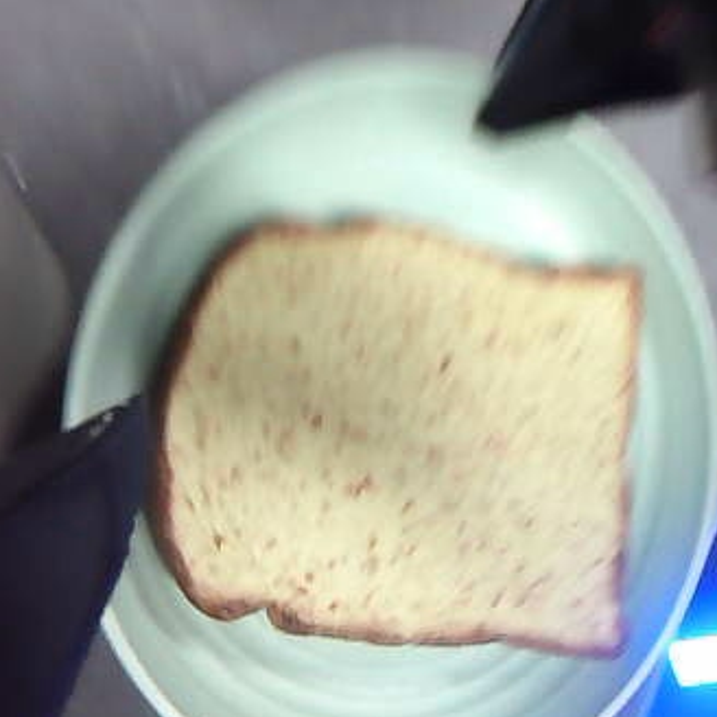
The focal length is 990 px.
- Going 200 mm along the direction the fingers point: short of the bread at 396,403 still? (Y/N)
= N.
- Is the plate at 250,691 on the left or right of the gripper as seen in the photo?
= left
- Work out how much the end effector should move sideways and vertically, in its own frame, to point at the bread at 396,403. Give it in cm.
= left: 2.6, down: 7.5
